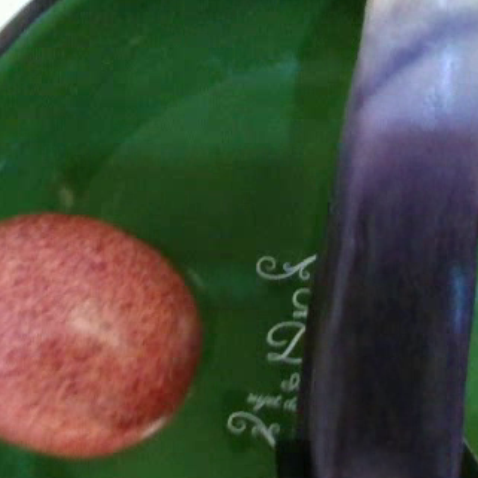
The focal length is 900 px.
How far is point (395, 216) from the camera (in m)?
0.160
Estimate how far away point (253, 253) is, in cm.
24.9
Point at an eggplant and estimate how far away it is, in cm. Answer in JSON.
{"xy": [428, 102], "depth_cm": 15.8}
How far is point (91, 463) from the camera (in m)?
0.257
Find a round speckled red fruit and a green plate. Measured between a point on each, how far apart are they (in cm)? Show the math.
Round speckled red fruit: at (57, 332), depth: about 19.7 cm
Green plate: at (164, 106), depth: about 24.5 cm
Gap in the image plane: about 6.5 cm
Depth gap = 24.5 - 19.7 = 4.8 cm
Distance = sqrt(gap in the image plane^2 + depth gap^2) = sqrt(6.5^2 + 4.8^2) = 8.1 cm
